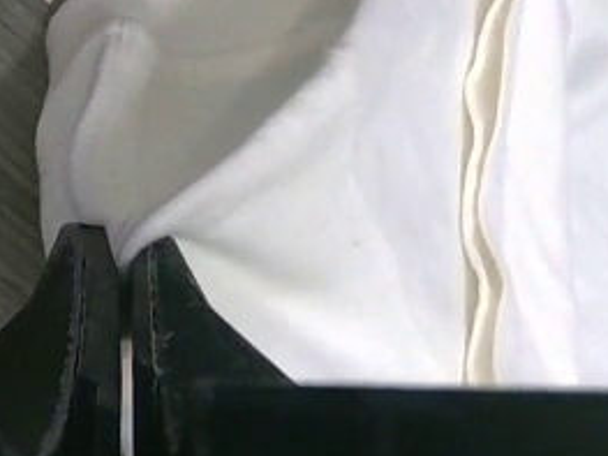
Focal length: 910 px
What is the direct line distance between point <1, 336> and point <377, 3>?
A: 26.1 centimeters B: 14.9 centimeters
B
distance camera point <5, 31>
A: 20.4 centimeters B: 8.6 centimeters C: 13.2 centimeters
A
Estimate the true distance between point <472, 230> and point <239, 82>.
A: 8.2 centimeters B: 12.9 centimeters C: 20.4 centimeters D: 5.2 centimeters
A
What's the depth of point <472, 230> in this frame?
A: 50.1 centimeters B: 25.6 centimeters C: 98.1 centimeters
B
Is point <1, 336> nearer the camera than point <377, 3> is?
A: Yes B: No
A
